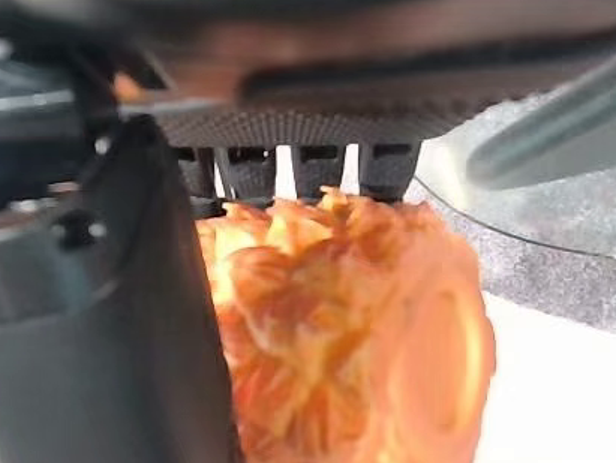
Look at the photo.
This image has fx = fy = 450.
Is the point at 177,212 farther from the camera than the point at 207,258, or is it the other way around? the point at 207,258
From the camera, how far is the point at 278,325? about 10.3 cm
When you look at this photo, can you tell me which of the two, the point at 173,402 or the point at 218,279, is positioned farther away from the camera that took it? the point at 218,279
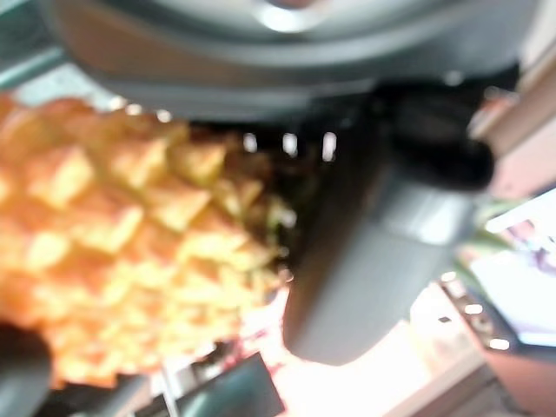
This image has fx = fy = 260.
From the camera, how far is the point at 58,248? about 7.2 cm
